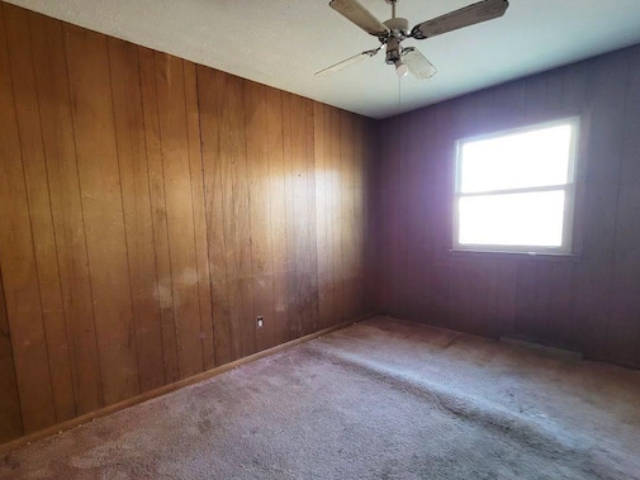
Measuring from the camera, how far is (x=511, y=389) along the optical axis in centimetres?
240

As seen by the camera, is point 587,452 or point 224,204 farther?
point 224,204

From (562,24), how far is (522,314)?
7.81 feet

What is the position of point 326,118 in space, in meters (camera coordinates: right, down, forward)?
(0.04, -1.33, 3.69)

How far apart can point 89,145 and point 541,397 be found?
139 inches

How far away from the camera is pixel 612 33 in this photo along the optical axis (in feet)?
8.46

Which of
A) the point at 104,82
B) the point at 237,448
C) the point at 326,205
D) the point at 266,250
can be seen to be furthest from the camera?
the point at 326,205

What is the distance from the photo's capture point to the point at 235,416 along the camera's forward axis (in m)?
2.01

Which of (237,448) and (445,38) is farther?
(445,38)

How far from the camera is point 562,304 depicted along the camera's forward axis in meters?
3.07

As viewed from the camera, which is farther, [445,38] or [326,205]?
[326,205]

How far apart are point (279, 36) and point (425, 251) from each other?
276cm

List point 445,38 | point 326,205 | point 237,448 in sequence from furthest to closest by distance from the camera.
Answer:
1. point 326,205
2. point 445,38
3. point 237,448

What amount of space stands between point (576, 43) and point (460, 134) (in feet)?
3.65

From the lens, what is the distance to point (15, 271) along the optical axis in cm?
171

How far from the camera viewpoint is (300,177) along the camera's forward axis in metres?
3.40

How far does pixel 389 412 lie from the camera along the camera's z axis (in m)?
2.10

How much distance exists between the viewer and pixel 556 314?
10.2 feet

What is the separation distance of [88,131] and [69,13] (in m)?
0.65

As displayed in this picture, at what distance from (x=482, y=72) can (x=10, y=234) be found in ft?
12.4

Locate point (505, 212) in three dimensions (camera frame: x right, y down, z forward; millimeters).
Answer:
(1861, -261, 3465)

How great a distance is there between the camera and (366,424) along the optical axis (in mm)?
1952

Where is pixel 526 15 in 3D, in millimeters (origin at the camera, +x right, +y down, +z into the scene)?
(1285, -1401, 2261)
